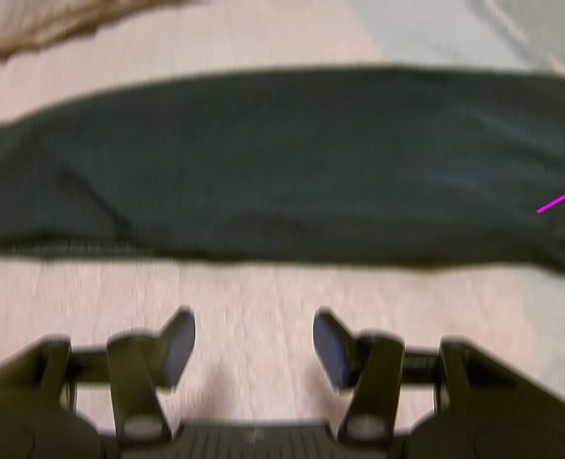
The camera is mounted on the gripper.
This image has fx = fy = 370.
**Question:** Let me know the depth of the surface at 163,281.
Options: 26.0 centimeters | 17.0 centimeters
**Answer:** 26.0 centimeters

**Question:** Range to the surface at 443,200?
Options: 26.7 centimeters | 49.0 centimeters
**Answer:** 26.7 centimeters

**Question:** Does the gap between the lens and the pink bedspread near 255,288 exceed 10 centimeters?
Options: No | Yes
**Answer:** Yes

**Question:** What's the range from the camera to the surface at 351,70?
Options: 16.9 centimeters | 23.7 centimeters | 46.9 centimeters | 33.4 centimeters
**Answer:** 33.4 centimeters

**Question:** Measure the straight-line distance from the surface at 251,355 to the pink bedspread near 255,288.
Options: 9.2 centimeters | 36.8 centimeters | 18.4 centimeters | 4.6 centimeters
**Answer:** 4.6 centimeters

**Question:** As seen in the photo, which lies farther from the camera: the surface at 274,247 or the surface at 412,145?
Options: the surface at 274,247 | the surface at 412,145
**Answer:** the surface at 412,145

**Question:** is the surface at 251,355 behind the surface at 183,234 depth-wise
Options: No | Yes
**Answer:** No

